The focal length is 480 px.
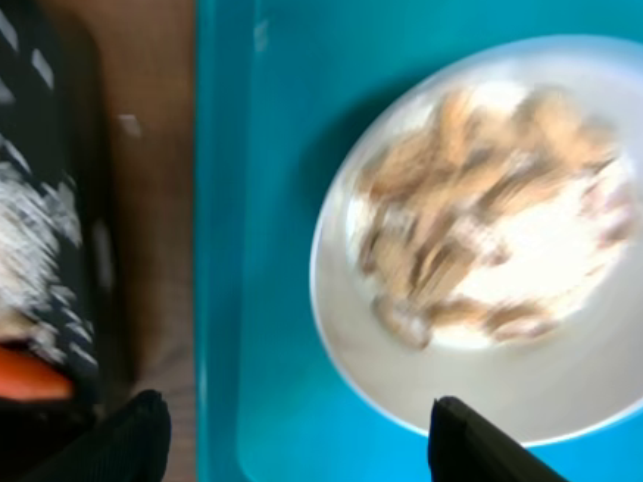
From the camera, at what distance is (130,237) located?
18.3cm

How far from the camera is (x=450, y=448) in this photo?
0.085m

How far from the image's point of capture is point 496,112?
154mm

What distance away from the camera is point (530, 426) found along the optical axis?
0.180 m

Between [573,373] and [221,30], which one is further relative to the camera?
[573,373]

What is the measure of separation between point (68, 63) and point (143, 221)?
6.0 centimetres

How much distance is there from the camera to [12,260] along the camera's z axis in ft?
0.594

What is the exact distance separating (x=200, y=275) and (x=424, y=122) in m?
0.093

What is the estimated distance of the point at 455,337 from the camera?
7.23 inches

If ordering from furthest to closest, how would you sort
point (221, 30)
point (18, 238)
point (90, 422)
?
point (90, 422) > point (18, 238) > point (221, 30)

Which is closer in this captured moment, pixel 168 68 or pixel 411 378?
pixel 168 68

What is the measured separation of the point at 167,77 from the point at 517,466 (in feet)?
0.505

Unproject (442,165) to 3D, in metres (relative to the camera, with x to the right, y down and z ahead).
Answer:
(0.039, -0.024, 0.157)

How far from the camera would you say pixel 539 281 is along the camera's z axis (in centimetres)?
17.4

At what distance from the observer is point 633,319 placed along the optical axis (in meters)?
0.176

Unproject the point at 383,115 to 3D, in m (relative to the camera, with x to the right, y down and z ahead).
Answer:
(0.021, -0.043, 0.165)

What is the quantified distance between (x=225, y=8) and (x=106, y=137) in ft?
0.208

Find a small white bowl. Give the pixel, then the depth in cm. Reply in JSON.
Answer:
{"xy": [520, 231], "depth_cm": 16.4}
